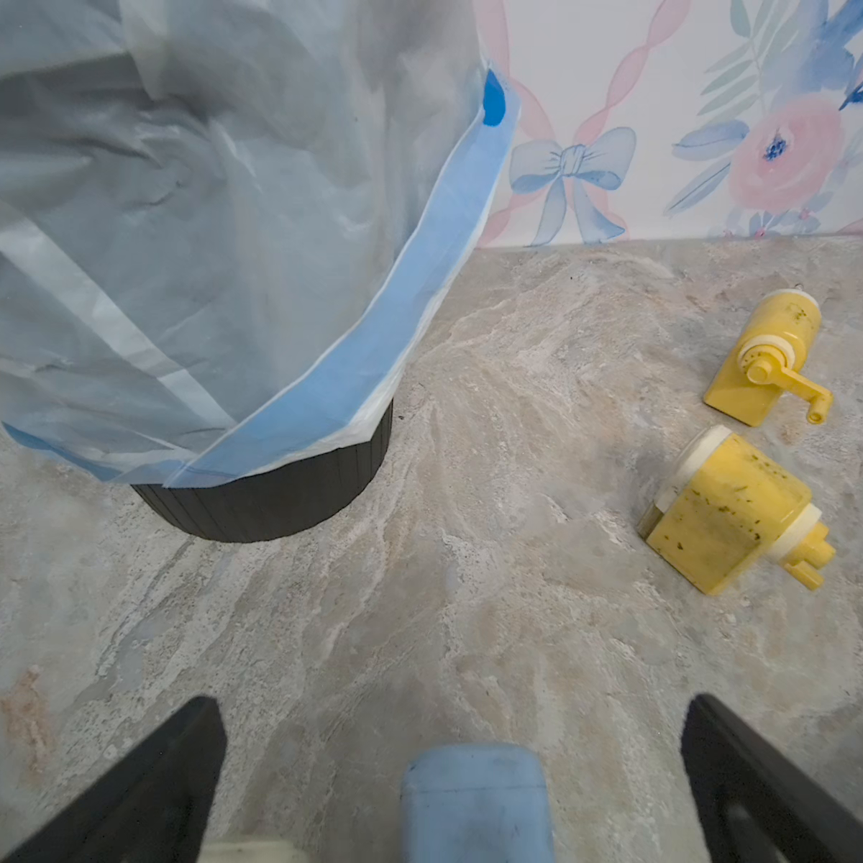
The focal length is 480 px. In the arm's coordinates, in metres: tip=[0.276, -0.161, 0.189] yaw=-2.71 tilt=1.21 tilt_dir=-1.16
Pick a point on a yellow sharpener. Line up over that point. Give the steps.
Yellow sharpener: at (731, 513)
Where the gripper would land: (436, 799)
Error right in the image ≈ 0.158 m
Error up in the image ≈ 0.123 m
Image right, in the arm's axes = (cos(yaw), sin(yaw)) = (cos(-2.71), sin(-2.71)) = (-0.908, -0.418)
Image up, in the arm's axes = (-sin(yaw), cos(yaw)) = (0.418, -0.908)
Move = error right · image right + error up · image up = 0.158 · (-0.908, -0.418) + 0.123 · (0.418, -0.908) = (-0.092, -0.178) m
Goal = tip + move = (0.276, -0.161) + (-0.092, -0.178) = (0.184, -0.339) m
Length of the move = √((-0.092)² + (-0.178)²) = 0.200 m
Lined up already (within 0.02 m)? 0.200 ≥ 0.02, so no
